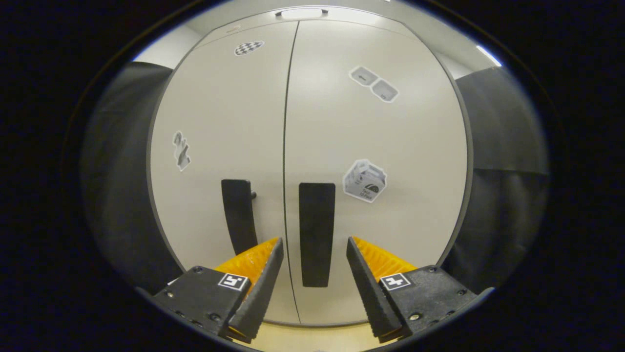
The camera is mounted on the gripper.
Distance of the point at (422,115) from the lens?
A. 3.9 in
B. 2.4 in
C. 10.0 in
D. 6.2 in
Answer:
D.
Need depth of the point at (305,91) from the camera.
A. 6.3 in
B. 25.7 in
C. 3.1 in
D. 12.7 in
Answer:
A.
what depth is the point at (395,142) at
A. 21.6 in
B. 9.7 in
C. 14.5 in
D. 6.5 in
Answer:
D.
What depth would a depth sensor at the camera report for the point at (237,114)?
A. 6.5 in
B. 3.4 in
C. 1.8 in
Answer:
A.
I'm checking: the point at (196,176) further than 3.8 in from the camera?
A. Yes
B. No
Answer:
A.
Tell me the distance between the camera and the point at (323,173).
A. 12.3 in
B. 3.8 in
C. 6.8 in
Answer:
C.
